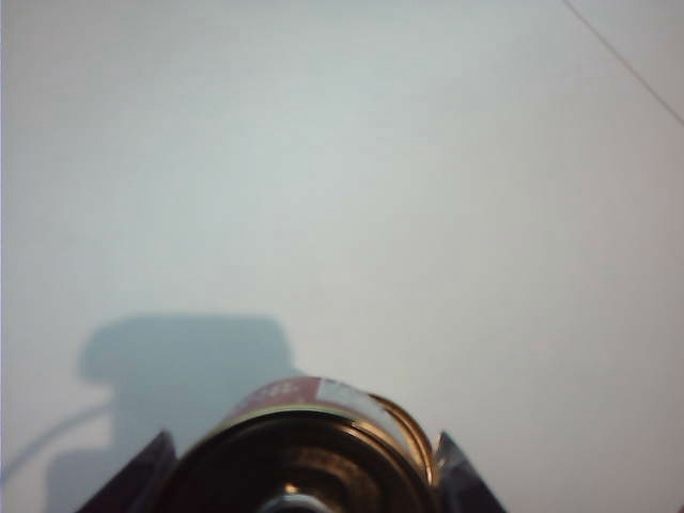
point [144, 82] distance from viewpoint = 25.4 cm
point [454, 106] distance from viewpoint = 28.7 cm
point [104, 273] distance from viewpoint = 21.9 cm
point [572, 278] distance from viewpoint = 26.3 cm
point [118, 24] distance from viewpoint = 26.3 cm
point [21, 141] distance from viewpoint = 23.2 cm
